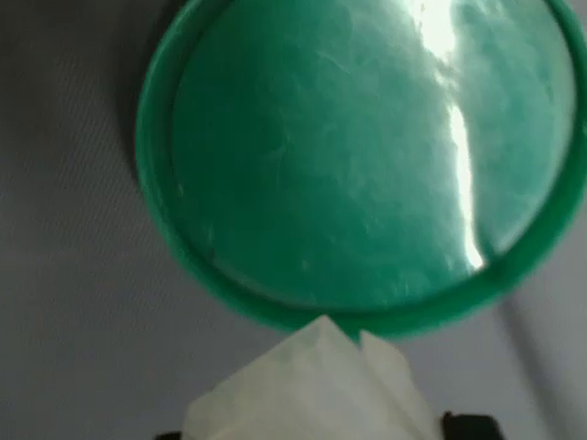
Looking through the camera, the white terminal near (314, 414) is about 9 cm away.
In this image, the depth of the green lid near (369, 116) is roughly 14 cm.
The scene depth at the spot at pixel (540, 194) is 15 cm.
Relative to the camera, the spot at pixel (156, 39) sits at a depth of 14 cm.
distance from the green lid near (369, 116) to the white terminal near (314, 414) is roughly 7 cm
The spot at pixel (351, 271) appears at a camera distance of 16 cm.
